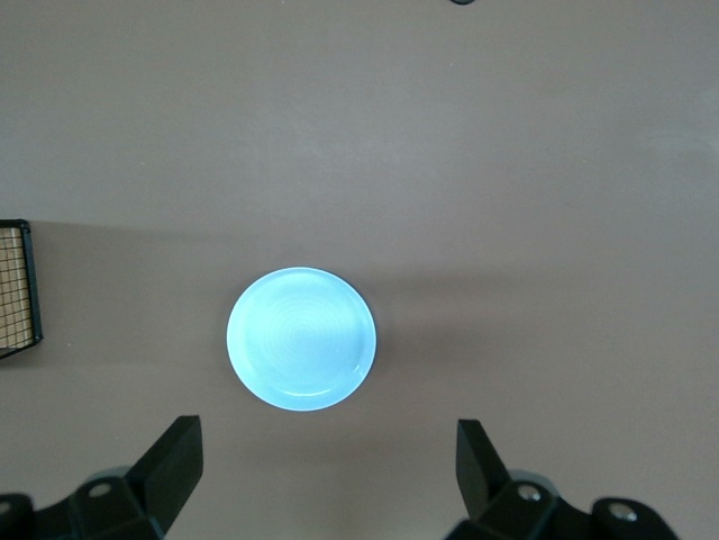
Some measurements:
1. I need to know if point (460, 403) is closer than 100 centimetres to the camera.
yes
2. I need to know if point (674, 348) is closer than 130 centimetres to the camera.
yes
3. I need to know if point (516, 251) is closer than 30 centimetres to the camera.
no
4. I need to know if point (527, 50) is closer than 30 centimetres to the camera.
no
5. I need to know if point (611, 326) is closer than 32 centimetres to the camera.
no
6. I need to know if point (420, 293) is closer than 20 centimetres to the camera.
no
